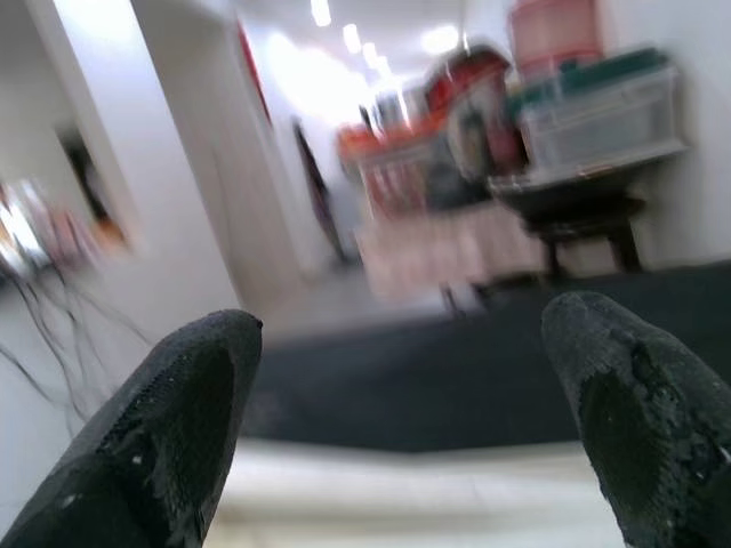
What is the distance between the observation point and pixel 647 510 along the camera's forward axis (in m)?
0.068

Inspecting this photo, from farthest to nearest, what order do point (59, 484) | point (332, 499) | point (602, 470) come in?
point (332, 499) → point (602, 470) → point (59, 484)

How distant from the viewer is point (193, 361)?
0.073 meters

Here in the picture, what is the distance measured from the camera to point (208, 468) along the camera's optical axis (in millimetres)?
74

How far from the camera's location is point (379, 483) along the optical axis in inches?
10.28

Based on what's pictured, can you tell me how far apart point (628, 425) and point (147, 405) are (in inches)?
2.76

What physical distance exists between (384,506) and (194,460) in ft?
0.667

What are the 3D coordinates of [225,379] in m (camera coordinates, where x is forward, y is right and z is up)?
(0.080, -0.024, -0.019)

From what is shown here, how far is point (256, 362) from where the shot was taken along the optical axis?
0.097 meters

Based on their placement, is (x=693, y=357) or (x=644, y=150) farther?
(x=644, y=150)

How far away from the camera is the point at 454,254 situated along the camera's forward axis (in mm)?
1383

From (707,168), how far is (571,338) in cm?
95.9

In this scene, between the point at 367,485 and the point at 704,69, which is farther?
the point at 704,69

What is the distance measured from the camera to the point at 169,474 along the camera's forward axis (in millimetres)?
64

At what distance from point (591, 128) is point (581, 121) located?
0.87 inches

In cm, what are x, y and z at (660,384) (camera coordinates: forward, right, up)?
(6.5, 4.1, -1.6)

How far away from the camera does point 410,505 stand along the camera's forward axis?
24.2cm

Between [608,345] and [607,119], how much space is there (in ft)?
3.133

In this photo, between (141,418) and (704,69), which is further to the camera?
(704,69)

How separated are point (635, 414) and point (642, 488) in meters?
0.010

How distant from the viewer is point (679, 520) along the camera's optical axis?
62 millimetres

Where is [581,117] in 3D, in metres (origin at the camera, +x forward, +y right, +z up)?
(0.888, 0.414, 0.295)

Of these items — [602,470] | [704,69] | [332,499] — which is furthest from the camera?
[704,69]
